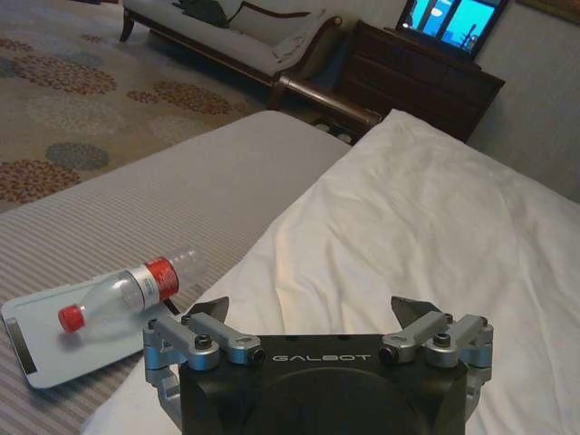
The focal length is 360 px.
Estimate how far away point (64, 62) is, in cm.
228.6
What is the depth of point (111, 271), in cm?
56.7
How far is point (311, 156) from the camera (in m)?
1.261
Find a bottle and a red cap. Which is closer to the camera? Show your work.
Bottle: pixel (131, 290), depth ≈ 47.8 cm
Red cap: pixel (71, 319), depth ≈ 42.8 cm
Depths: 42.8 < 47.8
Closer to the camera: red cap
